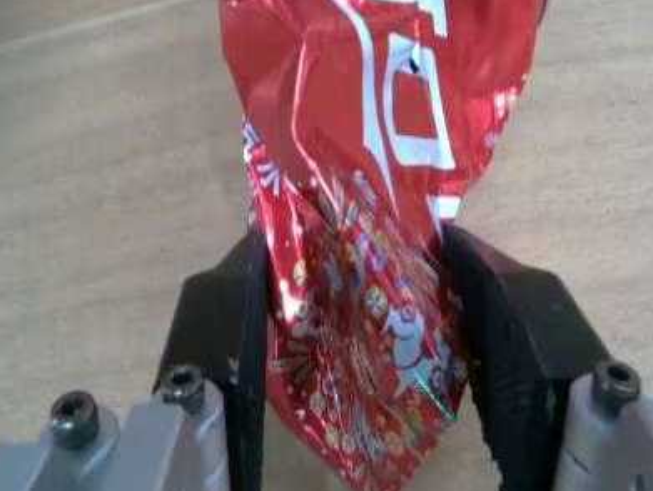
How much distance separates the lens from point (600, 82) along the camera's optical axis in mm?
151

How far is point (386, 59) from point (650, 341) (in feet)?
0.266

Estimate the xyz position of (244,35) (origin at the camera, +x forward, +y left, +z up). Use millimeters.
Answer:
(126, 19, 37)

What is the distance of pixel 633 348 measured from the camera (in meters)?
0.131

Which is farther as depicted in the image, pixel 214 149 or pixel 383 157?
pixel 214 149

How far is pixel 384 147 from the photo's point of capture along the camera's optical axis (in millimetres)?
126

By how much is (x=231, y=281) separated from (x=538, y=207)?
3.24 inches

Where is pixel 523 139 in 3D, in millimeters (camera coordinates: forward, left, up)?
(147, -53, 21)

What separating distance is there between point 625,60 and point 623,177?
27mm

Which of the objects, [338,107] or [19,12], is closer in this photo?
[338,107]

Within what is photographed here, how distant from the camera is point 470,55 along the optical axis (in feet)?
0.440

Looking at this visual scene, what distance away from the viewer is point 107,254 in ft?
0.471

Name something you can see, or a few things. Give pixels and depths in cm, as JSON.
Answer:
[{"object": "crumpled shiny red can", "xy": [383, 111], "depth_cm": 12.6}]

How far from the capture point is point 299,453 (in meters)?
0.128

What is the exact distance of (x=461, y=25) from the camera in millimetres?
133

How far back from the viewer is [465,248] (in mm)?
120

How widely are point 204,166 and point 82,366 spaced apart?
0.169 feet

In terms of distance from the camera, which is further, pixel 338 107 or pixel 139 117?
pixel 139 117
